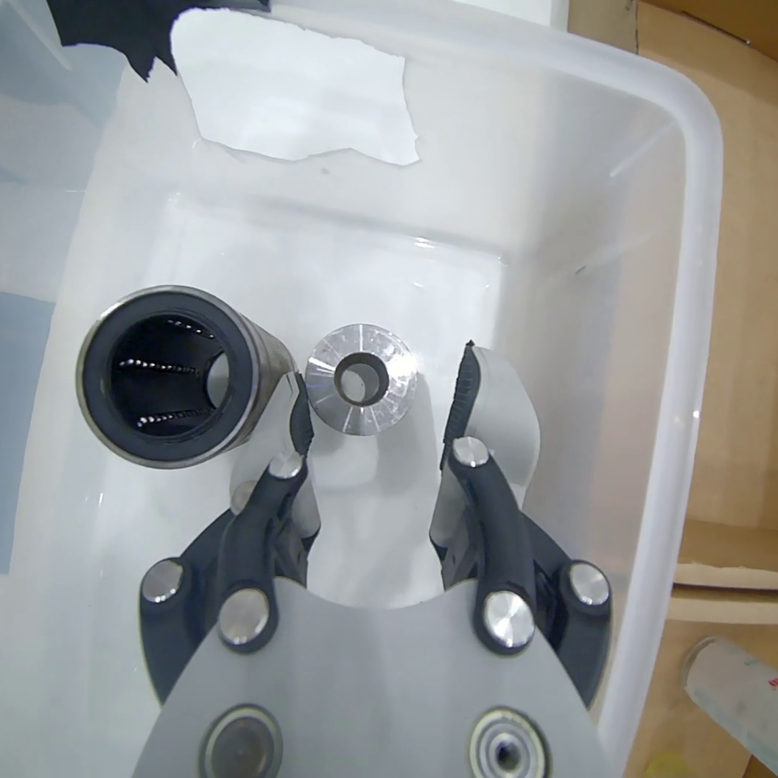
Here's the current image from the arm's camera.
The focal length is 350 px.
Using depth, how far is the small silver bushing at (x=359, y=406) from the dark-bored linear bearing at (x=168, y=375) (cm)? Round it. 7 centimetres
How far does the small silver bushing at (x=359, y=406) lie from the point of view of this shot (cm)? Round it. 12 centimetres
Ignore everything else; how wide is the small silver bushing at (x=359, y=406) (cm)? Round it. 4 centimetres
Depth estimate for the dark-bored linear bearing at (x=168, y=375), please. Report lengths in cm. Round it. 13 centimetres
